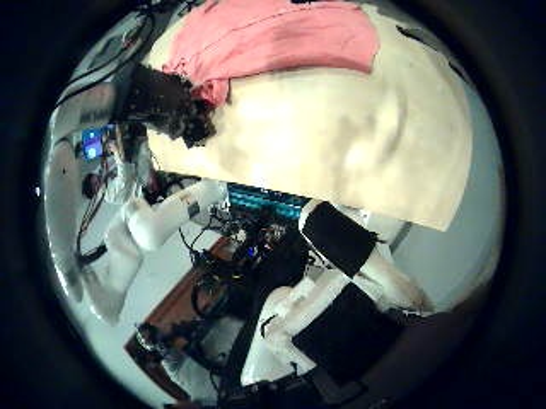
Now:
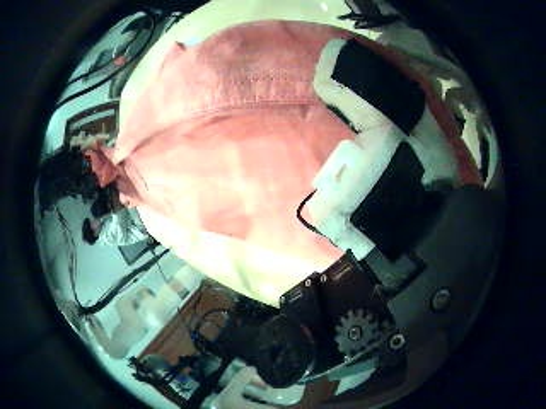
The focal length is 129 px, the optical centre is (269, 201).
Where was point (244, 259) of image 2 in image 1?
[289, 106]
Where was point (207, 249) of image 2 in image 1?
[243, 118]
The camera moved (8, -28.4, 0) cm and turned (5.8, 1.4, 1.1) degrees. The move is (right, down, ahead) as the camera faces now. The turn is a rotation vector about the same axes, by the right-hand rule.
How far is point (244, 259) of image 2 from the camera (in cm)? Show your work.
Match in image 1: (289, 106)
Lens distortion: too large to triangulate
Depth ≈ 24.0 cm
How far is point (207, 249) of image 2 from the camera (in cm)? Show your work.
Match in image 1: (243, 118)
Lens distortion: too large to triangulate
Depth ≈ 28.4 cm
